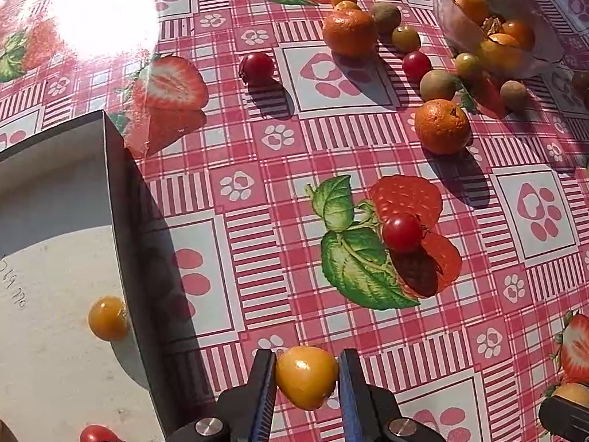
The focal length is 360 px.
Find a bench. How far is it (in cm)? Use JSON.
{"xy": [419, 347], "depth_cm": 19.0}
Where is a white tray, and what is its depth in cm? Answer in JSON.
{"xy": [18, 336], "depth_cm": 15.6}
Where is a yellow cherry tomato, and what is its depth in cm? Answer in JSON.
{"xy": [305, 376], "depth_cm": 11.0}
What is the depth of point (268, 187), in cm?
19.6
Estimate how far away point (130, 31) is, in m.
0.209
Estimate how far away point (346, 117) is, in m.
0.212
